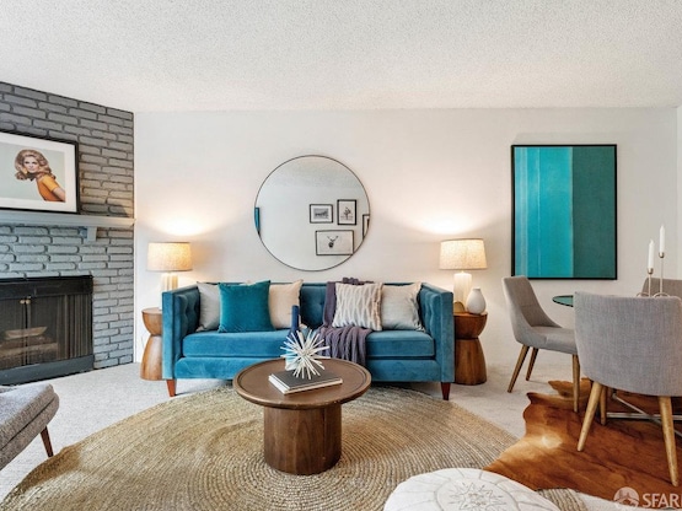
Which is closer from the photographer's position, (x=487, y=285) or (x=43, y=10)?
(x=43, y=10)

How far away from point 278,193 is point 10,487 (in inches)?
110

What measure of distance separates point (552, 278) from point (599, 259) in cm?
48

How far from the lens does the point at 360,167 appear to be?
3.70 meters

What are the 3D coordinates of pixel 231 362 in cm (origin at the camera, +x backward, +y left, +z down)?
(-272, 83, 81)

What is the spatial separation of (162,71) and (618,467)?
385 cm

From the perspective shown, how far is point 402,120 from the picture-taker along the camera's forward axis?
369cm

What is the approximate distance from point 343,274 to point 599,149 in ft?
9.16

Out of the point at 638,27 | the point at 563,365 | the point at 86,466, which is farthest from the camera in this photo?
the point at 563,365

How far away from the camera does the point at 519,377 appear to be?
3.23 metres

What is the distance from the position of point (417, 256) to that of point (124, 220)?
2.87 meters

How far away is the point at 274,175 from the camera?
12.0ft

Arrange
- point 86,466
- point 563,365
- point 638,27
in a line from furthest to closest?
point 563,365 → point 638,27 → point 86,466

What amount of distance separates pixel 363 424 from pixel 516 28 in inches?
106

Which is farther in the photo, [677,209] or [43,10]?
[677,209]

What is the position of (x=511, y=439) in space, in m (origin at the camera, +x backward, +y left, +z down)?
(-2.14, -0.97, 1.05)

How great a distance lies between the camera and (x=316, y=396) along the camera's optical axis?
1.76m

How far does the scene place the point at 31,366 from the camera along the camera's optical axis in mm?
3014

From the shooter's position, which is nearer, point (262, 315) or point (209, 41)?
point (209, 41)

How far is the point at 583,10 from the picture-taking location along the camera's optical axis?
222 centimetres

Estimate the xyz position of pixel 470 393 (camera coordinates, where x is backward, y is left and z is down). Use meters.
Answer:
(-2.86, -0.99, 1.06)

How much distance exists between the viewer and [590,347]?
2010 millimetres

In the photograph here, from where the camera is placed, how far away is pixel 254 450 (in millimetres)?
1971
